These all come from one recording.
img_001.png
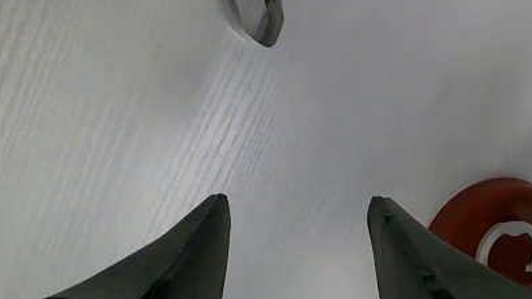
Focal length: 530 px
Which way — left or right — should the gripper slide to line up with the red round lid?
right
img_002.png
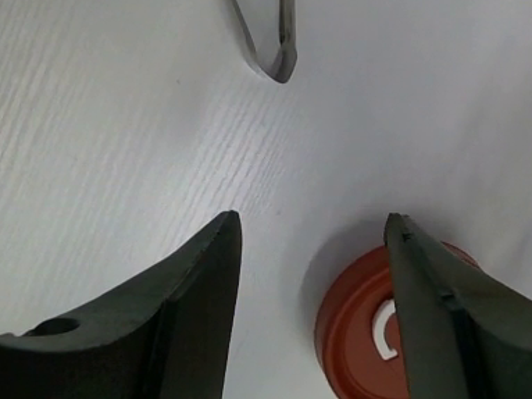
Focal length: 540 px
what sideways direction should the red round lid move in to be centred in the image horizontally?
left
